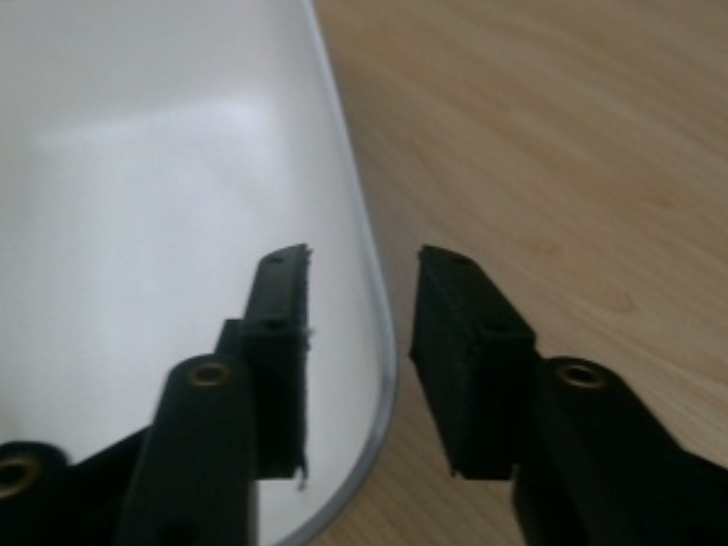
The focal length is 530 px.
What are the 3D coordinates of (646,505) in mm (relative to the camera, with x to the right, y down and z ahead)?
(27, 22, 54)

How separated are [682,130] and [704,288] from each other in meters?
0.099

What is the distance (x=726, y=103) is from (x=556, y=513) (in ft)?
1.103

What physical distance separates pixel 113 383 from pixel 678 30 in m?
0.385

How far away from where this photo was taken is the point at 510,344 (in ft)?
0.244

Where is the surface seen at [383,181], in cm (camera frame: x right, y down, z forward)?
(1.0, -4.9, 28.9)

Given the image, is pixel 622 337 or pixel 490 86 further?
pixel 490 86

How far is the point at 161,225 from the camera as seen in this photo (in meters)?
0.255

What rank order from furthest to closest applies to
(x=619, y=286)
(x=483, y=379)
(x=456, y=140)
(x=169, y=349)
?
(x=456, y=140) > (x=619, y=286) > (x=169, y=349) > (x=483, y=379)

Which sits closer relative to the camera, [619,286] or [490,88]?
[619,286]

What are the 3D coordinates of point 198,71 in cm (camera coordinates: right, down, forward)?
(-8.4, -10.2, 26.1)

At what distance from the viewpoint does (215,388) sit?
0.219ft

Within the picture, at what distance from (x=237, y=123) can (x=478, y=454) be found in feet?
0.763

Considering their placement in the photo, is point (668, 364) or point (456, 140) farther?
point (456, 140)

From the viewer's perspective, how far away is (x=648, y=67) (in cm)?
33.2

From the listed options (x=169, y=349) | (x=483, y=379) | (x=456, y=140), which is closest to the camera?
(x=483, y=379)

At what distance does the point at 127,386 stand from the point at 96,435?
0.024 m

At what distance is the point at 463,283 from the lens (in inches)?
3.46

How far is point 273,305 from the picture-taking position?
8.1 cm

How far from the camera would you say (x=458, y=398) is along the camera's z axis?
0.255 feet

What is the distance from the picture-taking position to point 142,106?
10.61 inches

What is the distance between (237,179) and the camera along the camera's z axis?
10.24 inches

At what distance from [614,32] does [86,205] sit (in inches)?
13.06
